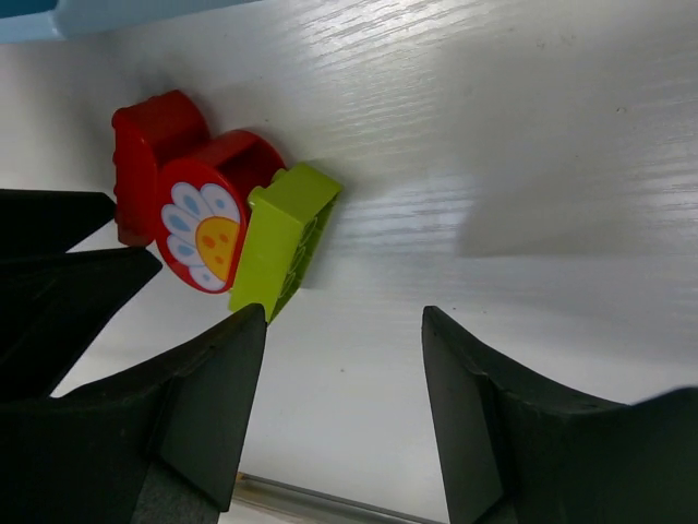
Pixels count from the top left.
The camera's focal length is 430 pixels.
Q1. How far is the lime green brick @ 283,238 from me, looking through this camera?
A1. 147 mm.

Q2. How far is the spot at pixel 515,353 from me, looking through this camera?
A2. 176 mm.

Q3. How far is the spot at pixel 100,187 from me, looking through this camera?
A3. 220 mm.

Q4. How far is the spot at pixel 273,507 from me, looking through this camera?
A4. 362 mm.

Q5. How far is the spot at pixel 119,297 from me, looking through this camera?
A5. 176 mm.

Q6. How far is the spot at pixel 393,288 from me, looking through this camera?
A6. 182 mm.

